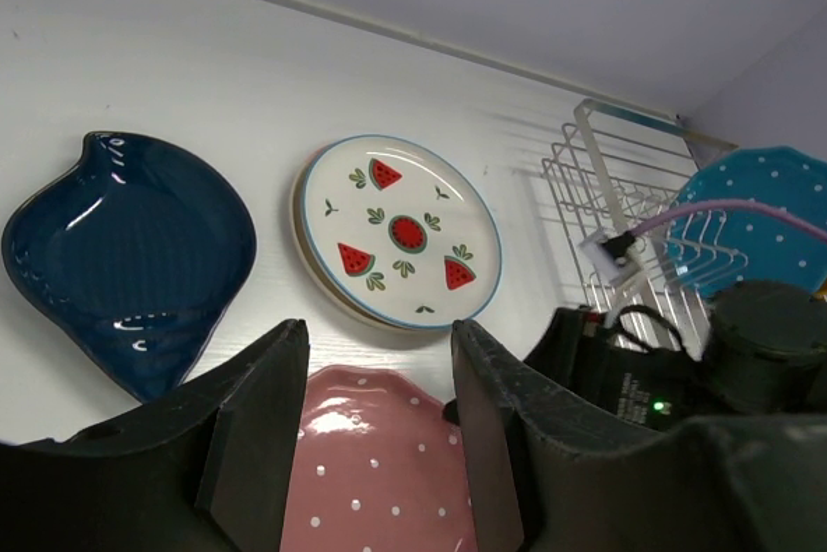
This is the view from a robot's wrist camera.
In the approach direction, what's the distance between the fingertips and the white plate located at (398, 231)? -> 264 mm
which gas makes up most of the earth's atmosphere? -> nitrogen makes up most of it, at about 78 percent.
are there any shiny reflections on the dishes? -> yes, bright glare spots on several
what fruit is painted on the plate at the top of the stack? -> it has red watermelon slices with little green leaves.
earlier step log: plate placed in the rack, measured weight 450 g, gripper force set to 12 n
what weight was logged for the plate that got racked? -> the logged weight was 450 g.
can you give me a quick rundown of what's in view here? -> a few dishes sit on a white surface: a dark blue one with a pointed shape, a small stack with a watermelon-patterned plate on top, and a pink one with white dots between the black gripper fingers. on the right there's a wire rack holding a bright blue dotted plate, partly hidden by black hardware and a purple cable.
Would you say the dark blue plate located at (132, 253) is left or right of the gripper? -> left
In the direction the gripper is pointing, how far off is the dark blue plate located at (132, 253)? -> 167 mm
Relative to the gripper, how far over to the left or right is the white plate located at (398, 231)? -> right by 6 mm
